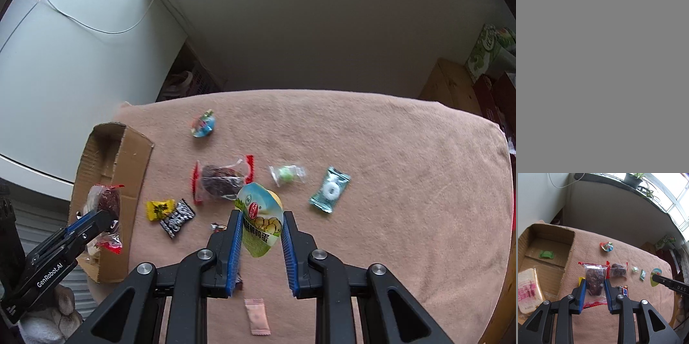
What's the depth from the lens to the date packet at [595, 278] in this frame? 11.3 centimeters
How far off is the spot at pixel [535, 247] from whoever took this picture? 18.8 centimeters
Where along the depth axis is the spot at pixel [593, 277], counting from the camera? 11.3 centimeters
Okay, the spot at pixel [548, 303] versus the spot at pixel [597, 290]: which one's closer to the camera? The spot at pixel [548, 303]
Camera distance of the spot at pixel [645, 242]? 91.0 centimeters
